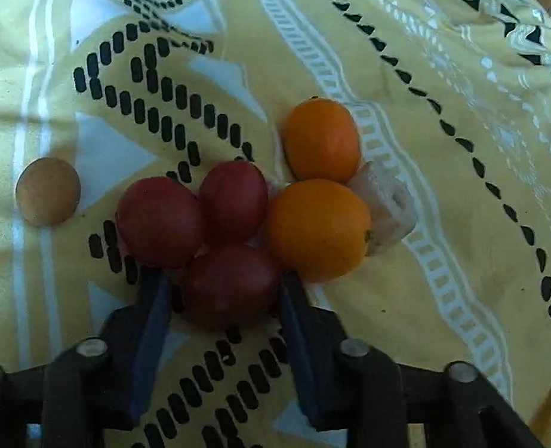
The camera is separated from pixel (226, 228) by 12.0cm.
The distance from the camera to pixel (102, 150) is 12.2cm.
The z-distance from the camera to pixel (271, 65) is 18.6cm.
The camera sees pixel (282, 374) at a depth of 11.3cm.
